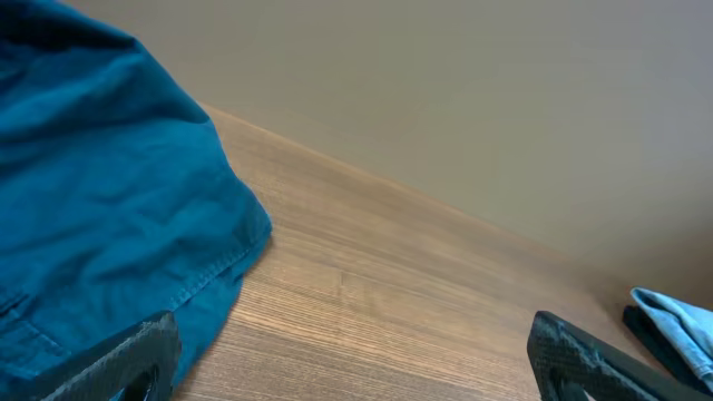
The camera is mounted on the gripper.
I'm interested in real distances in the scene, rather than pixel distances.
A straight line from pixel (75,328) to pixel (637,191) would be 84 cm long.
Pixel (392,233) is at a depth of 51 cm.
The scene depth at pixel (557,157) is 64 cm.
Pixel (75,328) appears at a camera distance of 20 cm.
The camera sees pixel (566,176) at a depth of 66 cm.
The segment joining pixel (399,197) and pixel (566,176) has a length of 32 cm.
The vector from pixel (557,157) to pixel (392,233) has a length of 35 cm.
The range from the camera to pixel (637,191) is 68 cm.
